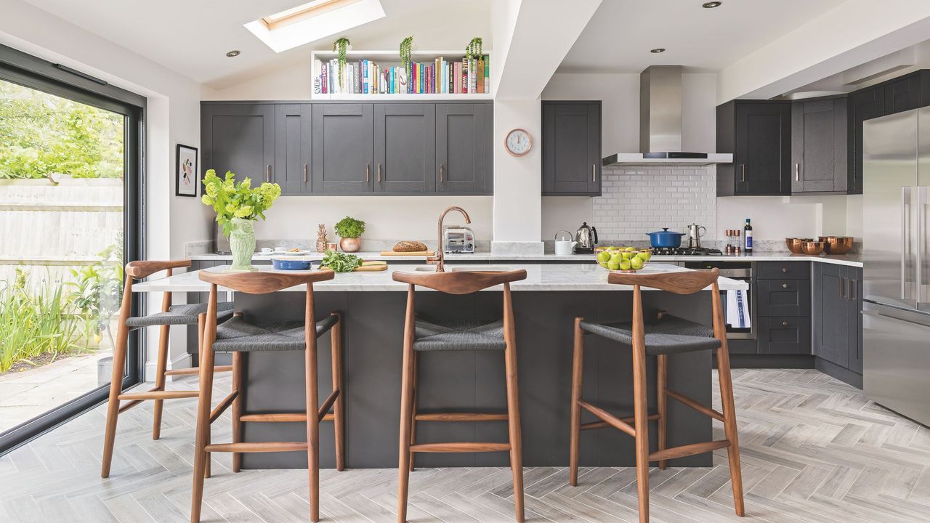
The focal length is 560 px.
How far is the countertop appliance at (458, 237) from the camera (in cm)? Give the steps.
Opposite edges: (442, 239), (475, 239)
True size ≈ 29.5 cm
Size in the image = 475 - 442 = 33 px
Distance from the camera = focal length * true size / size in the image = 560 * 29.5 / 33 = 500.6 cm
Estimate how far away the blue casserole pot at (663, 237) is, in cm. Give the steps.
Opposite edges: (647, 234), (684, 234)
True size ≈ 34.1 cm
Size in the image = 684 - 647 = 37 px
Distance from the camera = focal length * true size / size in the image = 560 * 34.1 / 37 = 516.1 cm
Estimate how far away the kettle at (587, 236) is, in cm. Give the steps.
Opposite edges: (586, 222), (586, 253)
True size ≈ 28.7 cm
Size in the image = 253 - 222 = 31 px
Distance from the camera = focal length * true size / size in the image = 560 * 28.7 / 31 = 518.5 cm
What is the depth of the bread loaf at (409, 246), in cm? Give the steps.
Opposite edges: (392, 247), (427, 247)
True size ≈ 32.0 cm
Size in the image = 427 - 392 = 35 px
Distance from the camera = focal length * true size / size in the image = 560 * 32.0 / 35 = 512.0 cm
